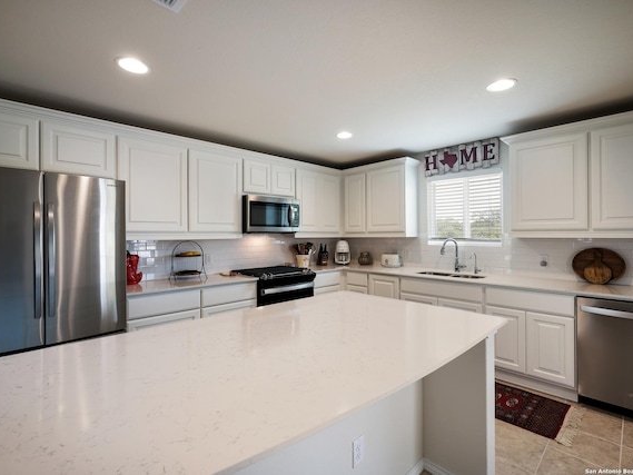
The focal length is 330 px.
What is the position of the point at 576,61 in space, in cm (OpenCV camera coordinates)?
(150, -101, 184)

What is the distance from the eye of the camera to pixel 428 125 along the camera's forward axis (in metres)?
2.97

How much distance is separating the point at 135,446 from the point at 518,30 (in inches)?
85.8

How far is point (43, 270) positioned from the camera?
2.05m

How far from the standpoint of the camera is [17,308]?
6.47ft

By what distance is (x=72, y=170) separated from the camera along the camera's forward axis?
242 cm

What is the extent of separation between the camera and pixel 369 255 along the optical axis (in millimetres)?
4501

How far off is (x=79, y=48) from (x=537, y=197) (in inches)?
135

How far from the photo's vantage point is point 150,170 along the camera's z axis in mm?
2823

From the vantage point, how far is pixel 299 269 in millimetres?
3668

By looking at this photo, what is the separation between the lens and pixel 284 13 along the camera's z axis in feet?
4.92

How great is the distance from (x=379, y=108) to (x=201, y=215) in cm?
188

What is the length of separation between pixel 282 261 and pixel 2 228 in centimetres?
272

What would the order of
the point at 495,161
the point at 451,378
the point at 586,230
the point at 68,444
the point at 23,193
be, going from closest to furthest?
the point at 68,444 → the point at 451,378 → the point at 23,193 → the point at 586,230 → the point at 495,161

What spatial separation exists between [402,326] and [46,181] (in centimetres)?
230

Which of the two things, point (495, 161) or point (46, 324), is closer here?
point (46, 324)

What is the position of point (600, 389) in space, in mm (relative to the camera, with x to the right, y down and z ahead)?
(2064, 1109, 2315)

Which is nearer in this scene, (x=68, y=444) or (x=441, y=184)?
(x=68, y=444)

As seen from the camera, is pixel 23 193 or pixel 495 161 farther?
pixel 495 161

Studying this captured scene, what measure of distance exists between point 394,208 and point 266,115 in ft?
6.33

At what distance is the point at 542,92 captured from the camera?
2.25 meters

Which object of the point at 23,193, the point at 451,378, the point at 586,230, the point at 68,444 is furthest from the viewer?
the point at 586,230

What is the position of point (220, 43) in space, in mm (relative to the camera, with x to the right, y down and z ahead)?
(-502, -1018, 1728)
